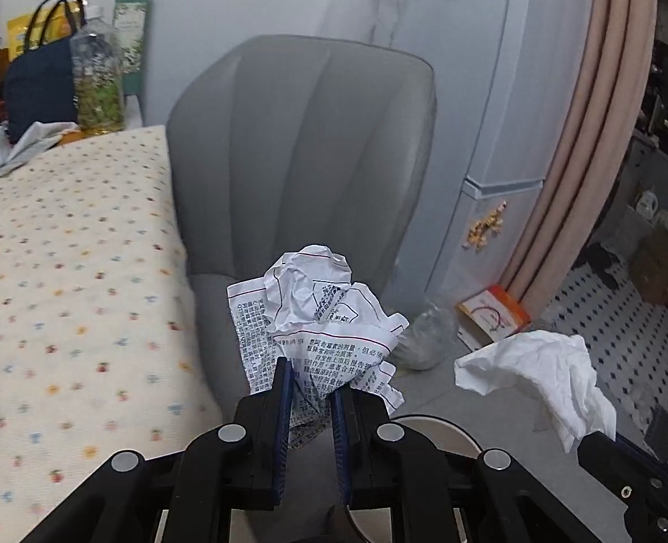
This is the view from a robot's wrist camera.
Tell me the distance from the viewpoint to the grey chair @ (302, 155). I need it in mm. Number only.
517
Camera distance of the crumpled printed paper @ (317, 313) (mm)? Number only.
125
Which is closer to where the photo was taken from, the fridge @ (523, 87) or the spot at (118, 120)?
spot at (118, 120)
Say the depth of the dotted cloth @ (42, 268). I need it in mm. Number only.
216
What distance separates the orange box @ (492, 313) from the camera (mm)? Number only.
1193
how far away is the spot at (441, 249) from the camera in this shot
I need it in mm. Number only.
1018
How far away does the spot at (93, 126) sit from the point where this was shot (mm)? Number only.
439
